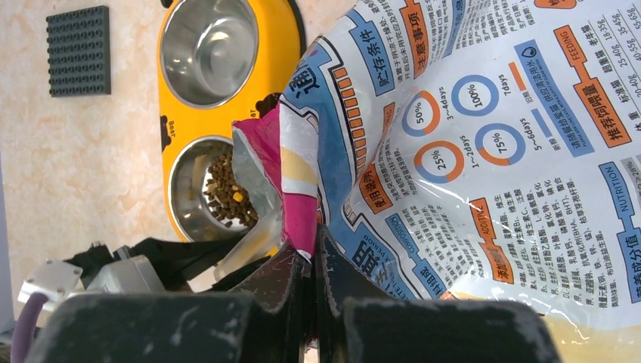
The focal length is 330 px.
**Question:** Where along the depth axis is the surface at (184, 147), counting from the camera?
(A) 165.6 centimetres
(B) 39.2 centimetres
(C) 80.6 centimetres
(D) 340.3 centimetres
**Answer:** B

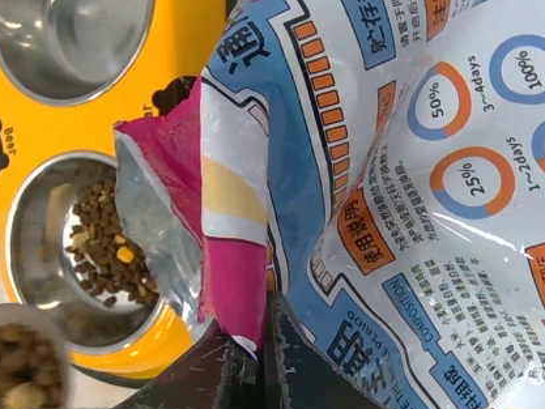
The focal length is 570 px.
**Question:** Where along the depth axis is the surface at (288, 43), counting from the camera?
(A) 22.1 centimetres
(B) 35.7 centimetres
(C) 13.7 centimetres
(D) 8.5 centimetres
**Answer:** C

